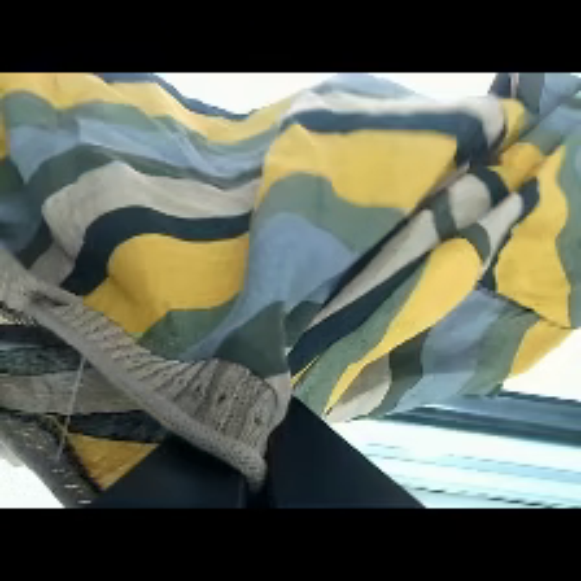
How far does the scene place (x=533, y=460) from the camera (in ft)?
1.129

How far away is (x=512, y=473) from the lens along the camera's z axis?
1.135 ft

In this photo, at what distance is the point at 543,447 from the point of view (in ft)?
1.122

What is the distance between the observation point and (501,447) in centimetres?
34.4

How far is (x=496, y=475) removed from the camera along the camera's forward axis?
0.347m

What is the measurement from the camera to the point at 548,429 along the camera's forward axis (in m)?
0.340

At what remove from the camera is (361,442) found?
340mm

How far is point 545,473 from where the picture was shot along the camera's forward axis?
345 millimetres

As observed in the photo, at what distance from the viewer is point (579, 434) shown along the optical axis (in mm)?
339
